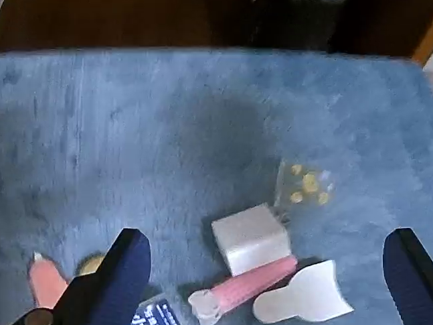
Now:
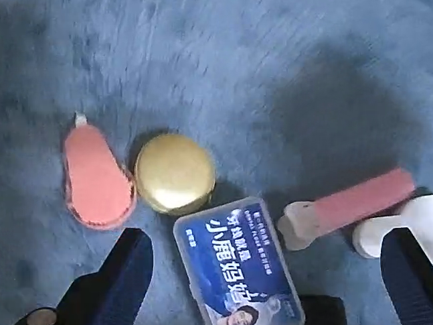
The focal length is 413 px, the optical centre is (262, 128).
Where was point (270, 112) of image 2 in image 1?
[173, 225]
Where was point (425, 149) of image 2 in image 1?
[312, 225]
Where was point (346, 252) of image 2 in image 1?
[251, 321]
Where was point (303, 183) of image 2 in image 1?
[208, 274]
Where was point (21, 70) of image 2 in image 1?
out of view
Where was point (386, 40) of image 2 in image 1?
[265, 140]
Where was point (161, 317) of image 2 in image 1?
out of view
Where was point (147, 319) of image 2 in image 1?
out of view
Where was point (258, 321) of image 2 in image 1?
out of view
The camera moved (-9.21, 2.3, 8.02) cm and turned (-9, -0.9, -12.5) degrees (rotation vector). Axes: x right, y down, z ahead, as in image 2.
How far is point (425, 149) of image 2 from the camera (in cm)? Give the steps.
Match in image 1: (312, 225)
Lens distortion: too large to triangulate
Depth by eye ≈ 31.4 cm
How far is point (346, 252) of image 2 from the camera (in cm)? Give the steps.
Match in image 1: (251, 321)
Lens distortion: too large to triangulate
Depth by eye ≈ 27.3 cm
